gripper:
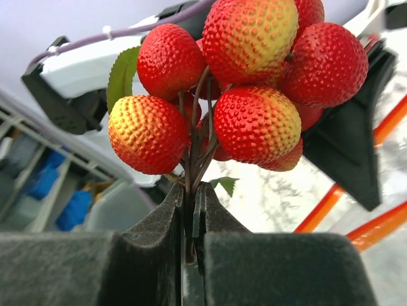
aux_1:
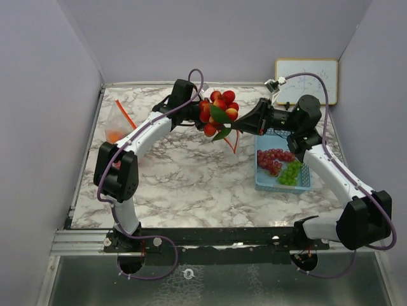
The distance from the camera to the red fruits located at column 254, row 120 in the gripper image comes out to 10.0cm.
